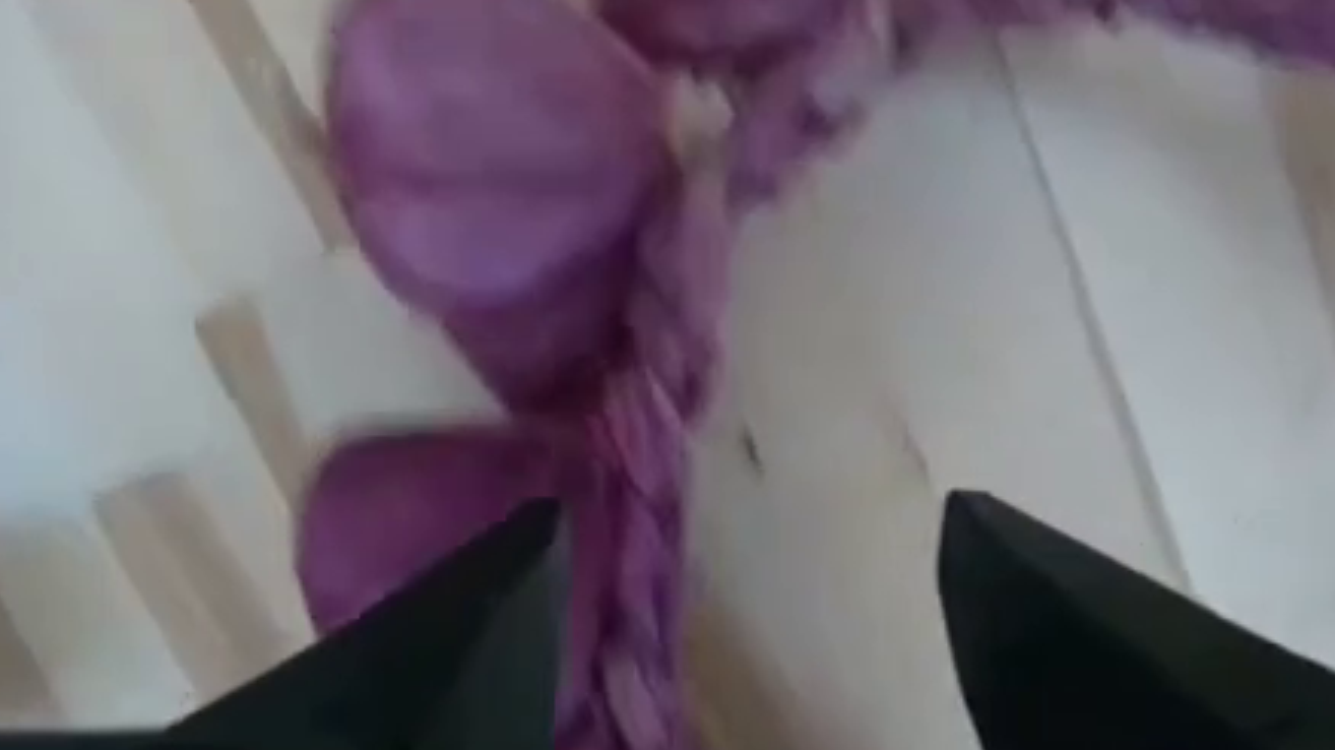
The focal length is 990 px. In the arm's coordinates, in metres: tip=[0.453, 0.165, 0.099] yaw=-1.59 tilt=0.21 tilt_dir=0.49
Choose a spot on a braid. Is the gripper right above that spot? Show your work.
Braid: pixel (659, 394)
Going straight down, the gripper lands at: (758, 369)
Offset right in the picture: about -0.016 m
Offset up in the picture: about 0.005 m (as if seen from straight overhead; perspective puts the point's pixel below the landing spot)
Picture right, in the arm's axes = (cos(yaw), sin(yaw)) = (cos(-1.59), sin(-1.59)) = (-0.019, -1.000)
Picture up, in the arm's axes = (-sin(yaw), cos(yaw)) = (1.000, -0.019)
Move = offset right * picture right + offset up * picture up = -0.016 * (-0.019, -1.000) + 0.005 * (1.000, -0.019) = (0.005, 0.016) m
New position = tip + move = (0.453, 0.165) + (0.005, 0.016) = (0.458, 0.181) m
Length of the move = sqrt(0.005^2 + 0.016^2) = 0.017 m
Lined up (within 0.02 m)? 0.017 < 0.02, so yes
